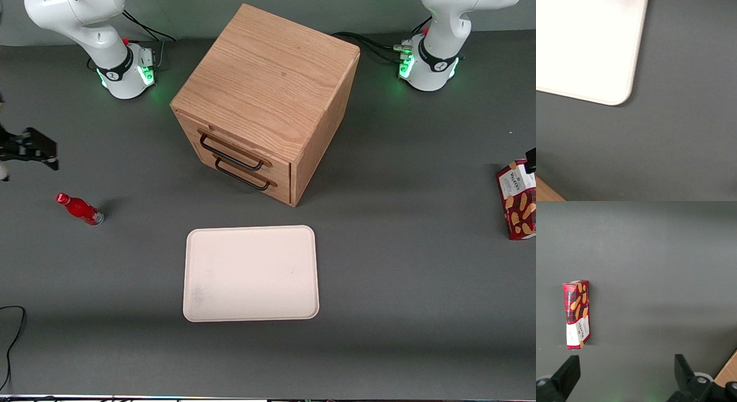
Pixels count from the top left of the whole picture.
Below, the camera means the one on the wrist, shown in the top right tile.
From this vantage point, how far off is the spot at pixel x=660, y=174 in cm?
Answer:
I'd say 62.3 cm.
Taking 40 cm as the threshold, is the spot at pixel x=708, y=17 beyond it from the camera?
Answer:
yes
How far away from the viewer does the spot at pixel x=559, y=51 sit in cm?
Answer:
64.5 cm or so.
